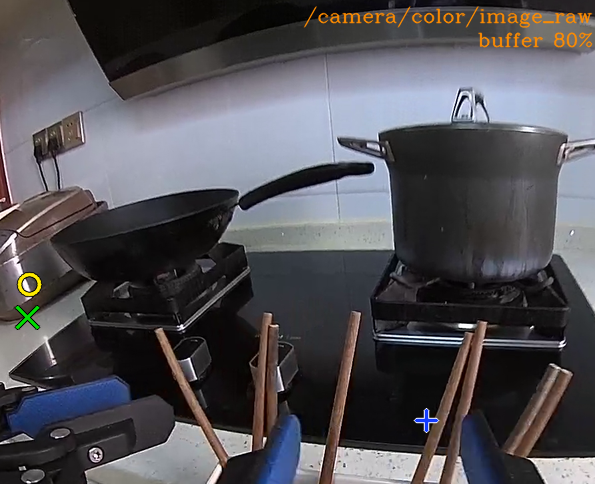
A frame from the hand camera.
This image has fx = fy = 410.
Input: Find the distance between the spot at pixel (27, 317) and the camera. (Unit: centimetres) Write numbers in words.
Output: seventy-three centimetres
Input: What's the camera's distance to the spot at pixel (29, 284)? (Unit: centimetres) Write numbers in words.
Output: seventy-three centimetres
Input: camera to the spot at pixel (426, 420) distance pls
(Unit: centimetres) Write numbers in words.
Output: thirty centimetres
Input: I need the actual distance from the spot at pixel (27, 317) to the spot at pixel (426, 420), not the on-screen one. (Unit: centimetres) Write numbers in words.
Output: eighty-two centimetres
